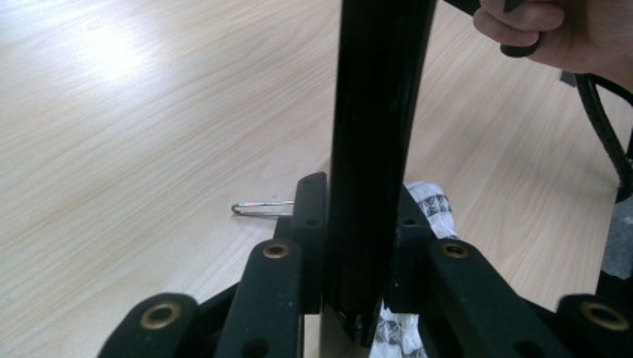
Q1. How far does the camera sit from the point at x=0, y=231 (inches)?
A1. around 7.9 inches

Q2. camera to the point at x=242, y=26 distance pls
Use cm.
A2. around 35.7 centimetres

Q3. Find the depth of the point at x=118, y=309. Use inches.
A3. around 7.4 inches

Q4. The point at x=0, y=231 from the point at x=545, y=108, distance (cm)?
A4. around 50.4 centimetres

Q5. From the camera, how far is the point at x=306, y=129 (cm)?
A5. around 29.1 centimetres

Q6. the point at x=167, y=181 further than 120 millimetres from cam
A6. yep

